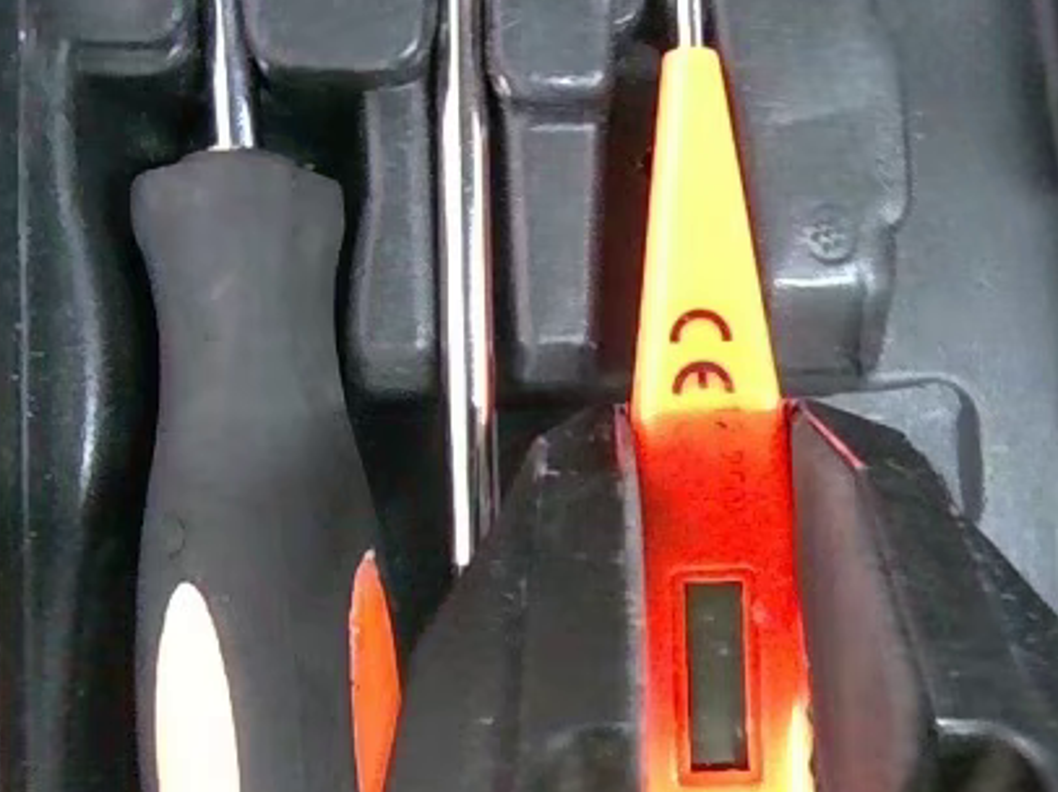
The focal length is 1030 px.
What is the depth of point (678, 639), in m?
0.09
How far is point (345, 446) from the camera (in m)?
0.10
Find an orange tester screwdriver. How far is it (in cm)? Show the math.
Position in the image: (702, 277)
Endpoints: (632, 431), (788, 430)
Span in the image = √((788 − 632)² + (431 − 430)²) = 156 px
Actual span ≈ 1.4 cm
Depth = focal length × actual span ÷ span in the image = 1030 × 1.4 ÷ 156 = 9.2 cm
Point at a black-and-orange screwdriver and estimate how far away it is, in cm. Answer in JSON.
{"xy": [251, 618], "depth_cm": 8.8}
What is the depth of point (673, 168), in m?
0.10
